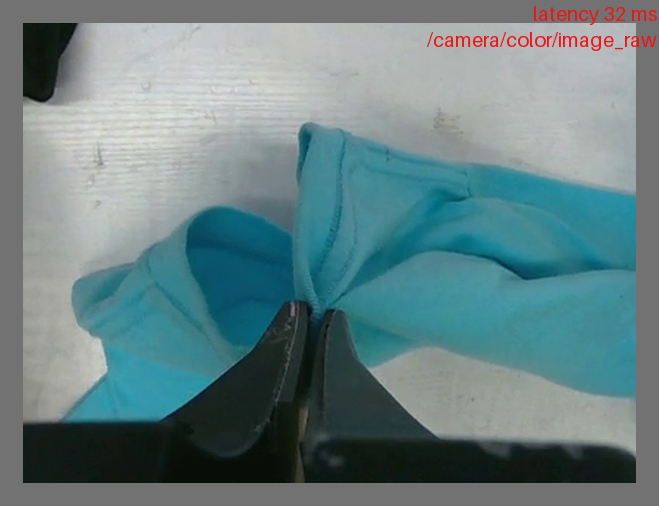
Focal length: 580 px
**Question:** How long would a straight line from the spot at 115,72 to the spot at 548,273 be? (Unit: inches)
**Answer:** 10 inches

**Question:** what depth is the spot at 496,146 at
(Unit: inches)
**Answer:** 14 inches

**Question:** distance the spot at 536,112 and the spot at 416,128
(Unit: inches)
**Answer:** 3 inches

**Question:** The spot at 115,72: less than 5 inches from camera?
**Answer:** No

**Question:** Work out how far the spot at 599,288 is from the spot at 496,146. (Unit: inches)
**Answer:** 4 inches

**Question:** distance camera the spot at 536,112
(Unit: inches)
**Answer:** 14 inches

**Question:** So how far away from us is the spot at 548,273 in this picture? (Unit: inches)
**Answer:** 13 inches

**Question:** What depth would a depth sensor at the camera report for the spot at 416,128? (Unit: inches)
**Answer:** 13 inches

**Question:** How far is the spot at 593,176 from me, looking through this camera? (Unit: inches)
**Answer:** 14 inches

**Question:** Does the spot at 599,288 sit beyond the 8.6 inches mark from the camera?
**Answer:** Yes

